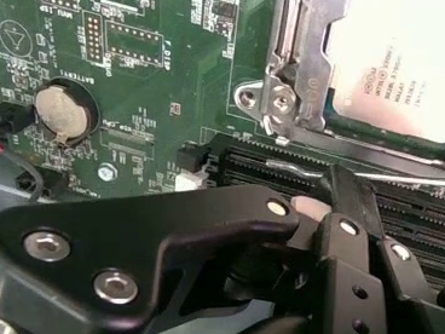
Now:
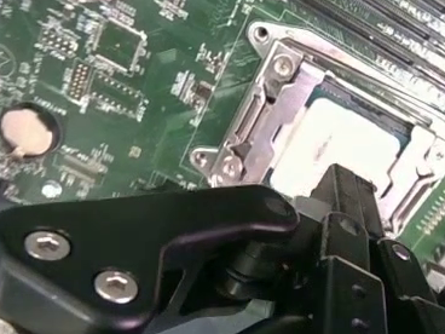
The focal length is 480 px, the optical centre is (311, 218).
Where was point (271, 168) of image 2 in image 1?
[331, 89]
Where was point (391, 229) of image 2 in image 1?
out of view
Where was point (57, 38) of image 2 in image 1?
out of view
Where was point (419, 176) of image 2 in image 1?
out of view
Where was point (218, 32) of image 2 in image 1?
out of view
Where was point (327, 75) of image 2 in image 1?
out of view
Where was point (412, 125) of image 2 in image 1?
out of view
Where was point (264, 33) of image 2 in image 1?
out of view
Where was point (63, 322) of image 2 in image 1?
on the gripper
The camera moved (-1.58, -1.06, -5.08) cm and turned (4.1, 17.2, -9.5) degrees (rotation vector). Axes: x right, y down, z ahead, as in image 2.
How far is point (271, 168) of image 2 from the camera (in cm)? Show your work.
In image 1: (331, 89)
Lens distortion: small
Corrected for the turn = (331, 89) rotated by (-4.1, -17.2, 9.5) degrees = (204, 115)
Shift in x = 204 − 271 = -67 px
Pixels from centre = 204 − 311 = -107 px
Depth = (focal length × move right − pixels from centre × move ahead) / shift = (480 × (-1.58) − (-107) × (-5.08)) / (-67) = (-758.4 − 543.56) / (-67) = -1301.96 / (-67) = 19.4 cm
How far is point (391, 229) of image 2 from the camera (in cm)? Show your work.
In image 1: out of view, so can't triangulate
Depth by eye ≈ 20.9 cm
